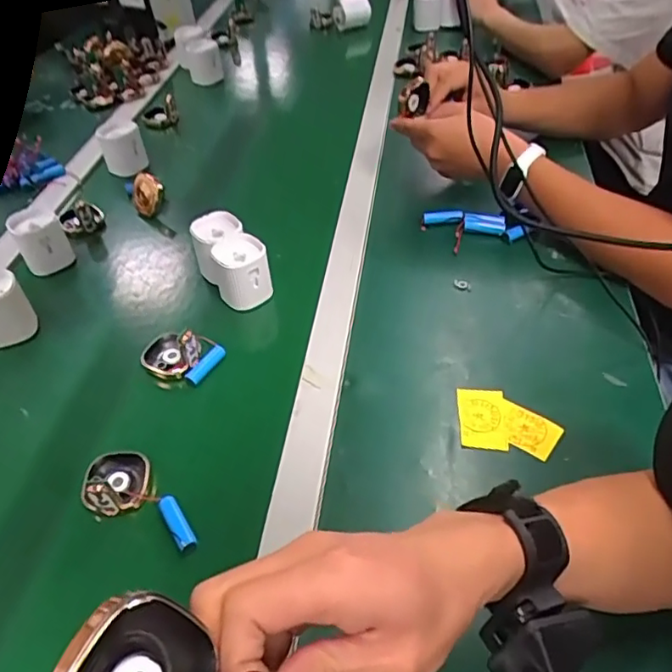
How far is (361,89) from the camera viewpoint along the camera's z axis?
62.59 inches

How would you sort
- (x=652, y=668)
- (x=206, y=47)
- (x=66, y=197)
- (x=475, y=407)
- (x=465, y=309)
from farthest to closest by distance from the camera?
(x=206, y=47)
(x=66, y=197)
(x=465, y=309)
(x=475, y=407)
(x=652, y=668)

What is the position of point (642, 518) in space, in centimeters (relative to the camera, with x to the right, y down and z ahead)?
(18.5, 11.0, 35.6)

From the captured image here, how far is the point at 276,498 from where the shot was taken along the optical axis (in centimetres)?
49.7

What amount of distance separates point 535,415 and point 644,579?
20.3 centimetres

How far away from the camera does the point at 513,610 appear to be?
0.290m

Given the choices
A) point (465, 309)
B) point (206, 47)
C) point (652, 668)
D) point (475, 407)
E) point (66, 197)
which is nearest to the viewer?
point (652, 668)

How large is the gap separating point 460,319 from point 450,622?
44.5cm

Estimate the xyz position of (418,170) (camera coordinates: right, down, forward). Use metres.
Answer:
(0.126, -0.251, 0.898)

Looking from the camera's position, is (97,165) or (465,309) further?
(97,165)

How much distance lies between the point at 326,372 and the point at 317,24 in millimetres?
1188

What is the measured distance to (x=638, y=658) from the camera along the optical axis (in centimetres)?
39.3

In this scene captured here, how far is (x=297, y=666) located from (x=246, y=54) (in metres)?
1.928

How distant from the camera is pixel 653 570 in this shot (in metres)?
0.346

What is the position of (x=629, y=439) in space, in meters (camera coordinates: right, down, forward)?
(0.250, 0.089, 0.504)

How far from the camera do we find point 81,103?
1156mm

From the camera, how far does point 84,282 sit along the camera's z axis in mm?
756

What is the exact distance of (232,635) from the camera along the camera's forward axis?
0.210 m

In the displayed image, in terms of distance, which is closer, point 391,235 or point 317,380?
point 317,380

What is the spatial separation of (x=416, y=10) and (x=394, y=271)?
102.2 centimetres

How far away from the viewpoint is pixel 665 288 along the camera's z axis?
63.2 centimetres

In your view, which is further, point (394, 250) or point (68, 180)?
point (68, 180)

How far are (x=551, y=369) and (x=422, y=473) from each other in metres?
0.180
